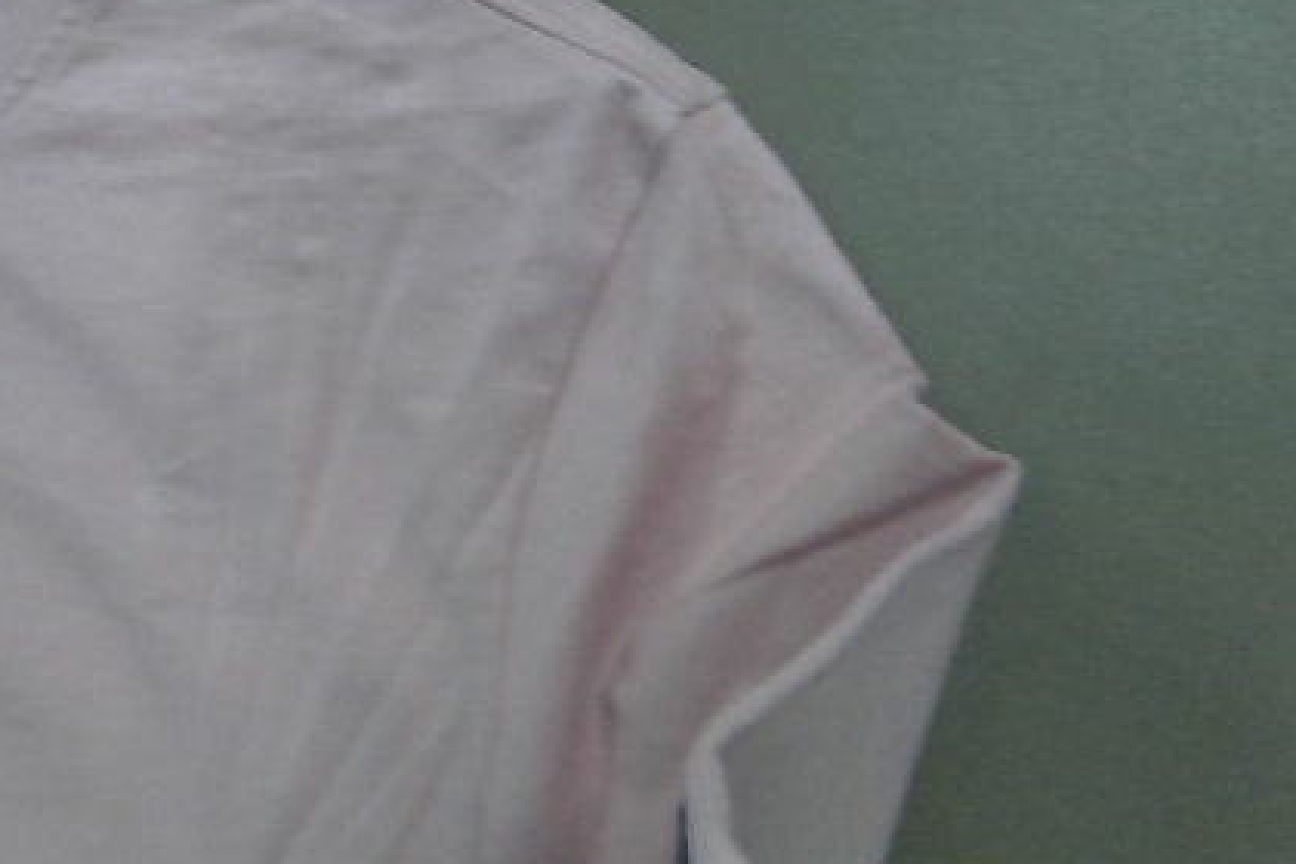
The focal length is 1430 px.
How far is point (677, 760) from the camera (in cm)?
23.3
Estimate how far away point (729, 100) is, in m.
0.263
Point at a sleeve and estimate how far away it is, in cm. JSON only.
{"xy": [751, 479], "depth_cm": 24.7}
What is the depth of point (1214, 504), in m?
0.237
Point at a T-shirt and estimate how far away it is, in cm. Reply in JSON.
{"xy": [242, 424], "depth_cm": 25.9}
